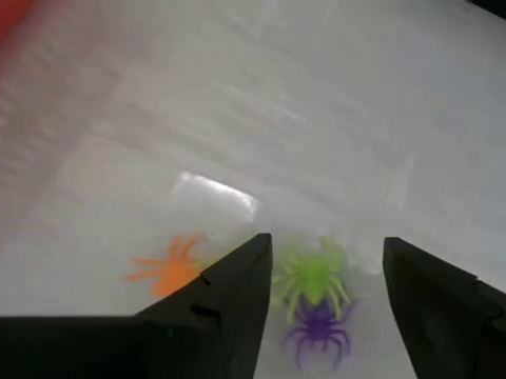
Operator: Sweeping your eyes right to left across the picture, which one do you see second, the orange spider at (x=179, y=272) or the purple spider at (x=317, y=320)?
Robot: the orange spider
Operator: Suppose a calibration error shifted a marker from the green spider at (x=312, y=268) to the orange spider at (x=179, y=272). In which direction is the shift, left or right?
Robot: left
